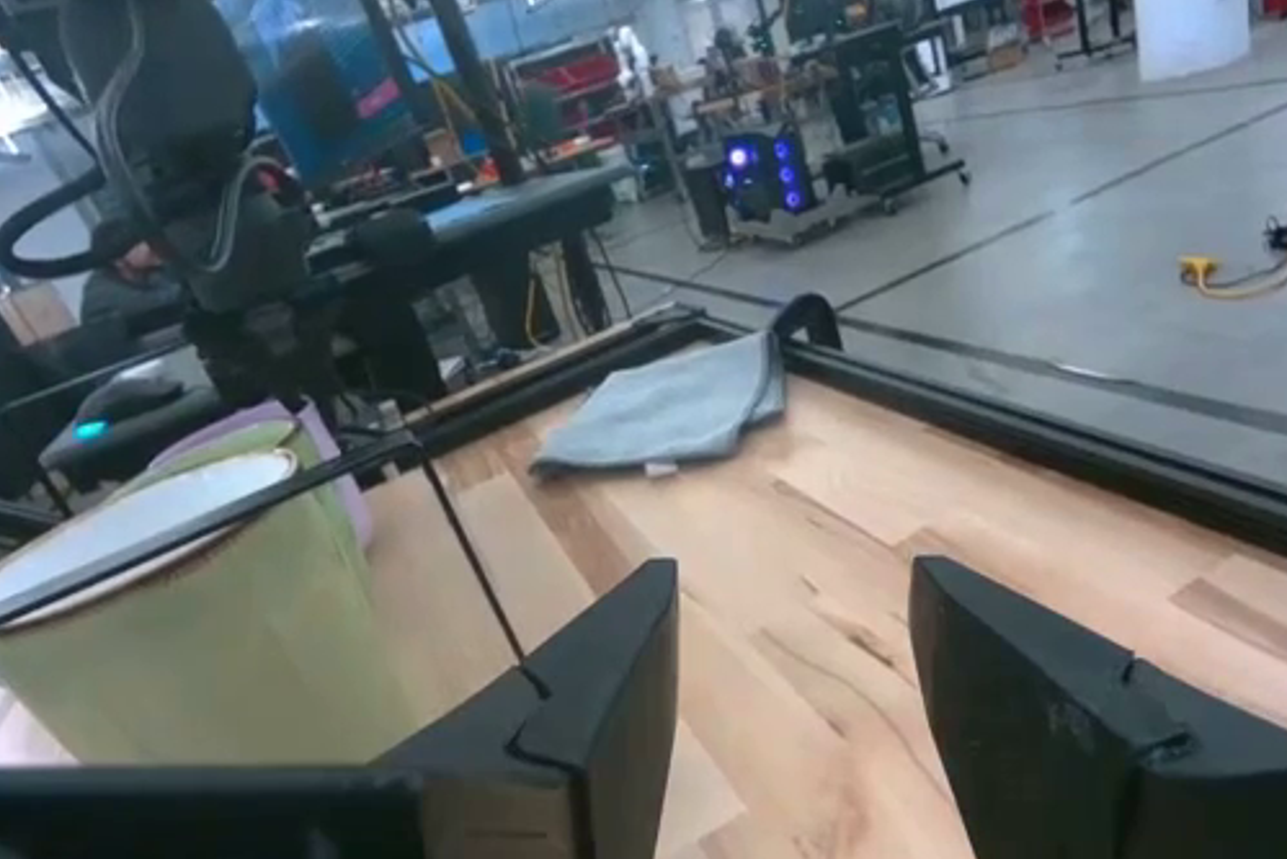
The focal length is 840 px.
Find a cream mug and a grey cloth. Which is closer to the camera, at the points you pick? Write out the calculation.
Cream mug: at (210, 661), depth ≈ 21.8 cm
Grey cloth: at (669, 414), depth ≈ 62.4 cm
Compare the depths: 21.8 < 62.4
Closer to the camera: cream mug
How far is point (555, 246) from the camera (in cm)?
118.7
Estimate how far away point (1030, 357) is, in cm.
255.5
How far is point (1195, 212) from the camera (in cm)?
321.9
